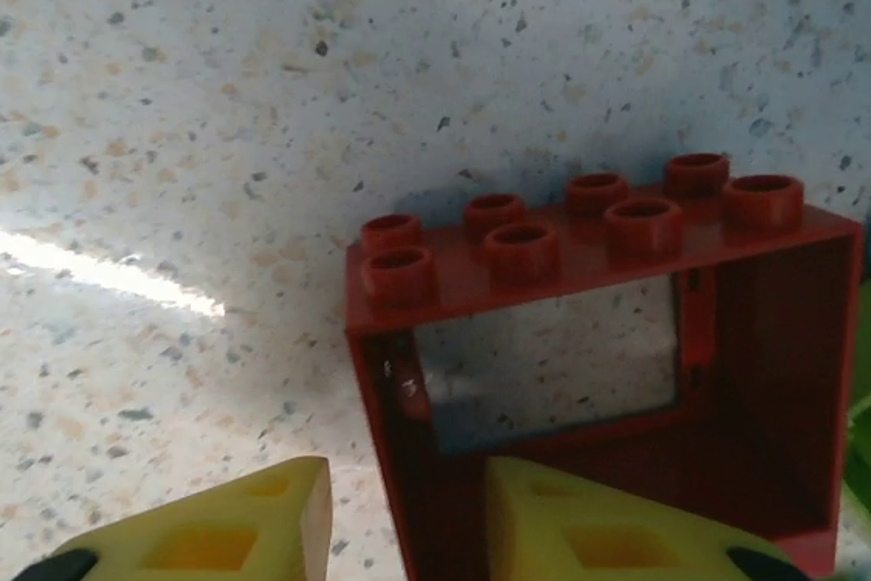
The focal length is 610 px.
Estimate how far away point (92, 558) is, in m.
0.062
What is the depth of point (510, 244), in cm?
8.1
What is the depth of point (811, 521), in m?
0.088
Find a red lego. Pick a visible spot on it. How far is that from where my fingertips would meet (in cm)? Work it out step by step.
Where the fingertips would meet: pixel (406, 485), depth ≈ 9.3 cm
Red lego: pixel (744, 451), depth ≈ 10.4 cm
Forward = object depth − fingertip depth = 10.4 − 9.3 = 1.1 cm
Right of the fingertips ≈ 5.8 cm
Down from the fingertips ≈ -0.2 cm
Total distance = √(forward² + right² + down²) = √(1.1² + 5.8² + (-0.2)²) = 5.9 cm
